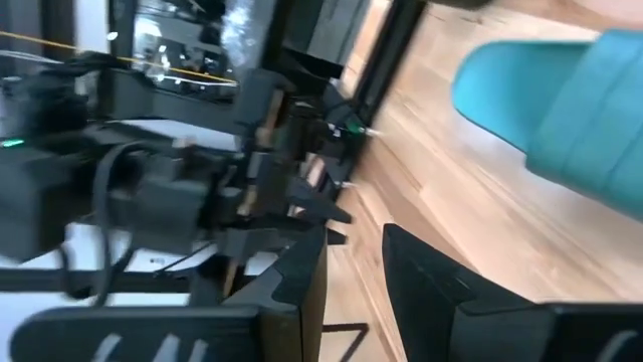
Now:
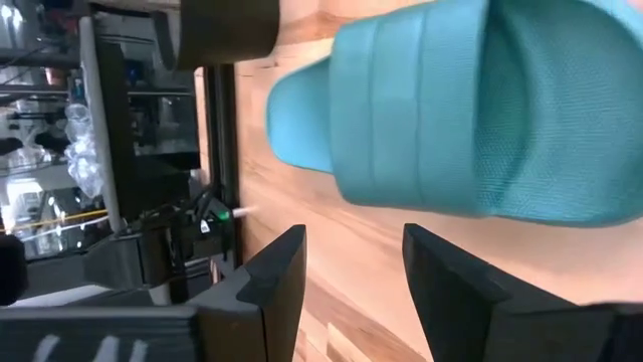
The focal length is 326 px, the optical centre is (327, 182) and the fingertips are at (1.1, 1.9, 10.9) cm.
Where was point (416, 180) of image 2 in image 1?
[608, 176]
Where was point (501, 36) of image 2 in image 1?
out of view
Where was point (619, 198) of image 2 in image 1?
out of view
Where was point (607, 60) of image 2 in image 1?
out of view
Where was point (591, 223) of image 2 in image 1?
out of view
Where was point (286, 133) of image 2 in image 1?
[474, 89]
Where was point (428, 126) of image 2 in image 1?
out of view
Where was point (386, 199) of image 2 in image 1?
[569, 179]
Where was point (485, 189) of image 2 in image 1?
out of view
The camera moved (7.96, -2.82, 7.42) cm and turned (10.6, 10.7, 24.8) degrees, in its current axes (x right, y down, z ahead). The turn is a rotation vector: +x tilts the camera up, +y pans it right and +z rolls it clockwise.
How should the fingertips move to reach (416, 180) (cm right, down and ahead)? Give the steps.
Match in image 1: (608, 176)
Lens distortion: small
Corrected for the turn = (608, 176) rotated by (-10.6, -10.7, -24.8) degrees = (502, 142)
Shift in x = 502 - 416 = 86 px
Pixels from centre = 502 - 327 = 175 px
Depth = (focal length × move right - pixels from centre × move ahead) / shift = (326 × 7.96 - 175 × 7.42) / 86 = (2594.96 - 1298.5) / 86 = 1296.46 / 86 = 15.1 cm
Right of the camera = (x - centre x) × depth / focal length = (416 - 327) × 15.1 / 326 = 4.1 cm
Down from the camera = (y - centre y) × depth / focal length = (180 - 182) × 15.1 / 326 = -0.1 cm
Offset = (right, down, depth) - fingertips = (4.1, -0.1, 15.1) - (1.1, 1.9, 10.9) = (3.0, -2.0, 4.2) cm
Between the fingers? no
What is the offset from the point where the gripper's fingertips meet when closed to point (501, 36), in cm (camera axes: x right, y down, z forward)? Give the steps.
Match in image 1: out of view, so can't triangulate
Estimated depth ≈ 13.5 cm
Right of the camera = (x - centre x) × depth / focal length = (501 - 327) × 13.5 / 326 = 7.2 cm
Down from the camera = (y - centre y) × depth / focal length = (36 - 182) × 13.5 / 326 = -6.0 cm
Offset = (right, down, depth) - fingertips = (7.2, -6.0, 13.5) - (1.1, 1.9, 10.9) = (6.1, -7.9, 2.6) cm
Between the fingers? no
